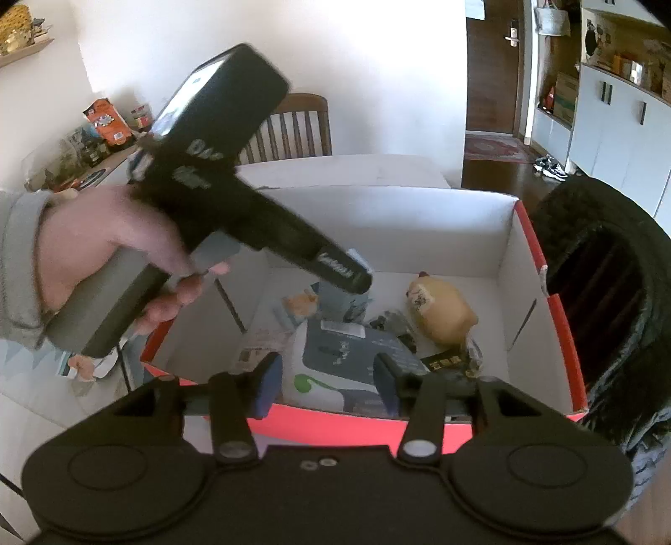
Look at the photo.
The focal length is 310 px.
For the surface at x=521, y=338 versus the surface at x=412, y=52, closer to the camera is the surface at x=521, y=338.
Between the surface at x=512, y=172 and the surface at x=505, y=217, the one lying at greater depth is the surface at x=512, y=172.
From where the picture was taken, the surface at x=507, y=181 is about 191.9 centimetres away.
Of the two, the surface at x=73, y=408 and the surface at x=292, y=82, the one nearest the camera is the surface at x=73, y=408.
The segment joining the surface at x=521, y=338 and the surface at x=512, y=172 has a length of 235.2 centimetres.
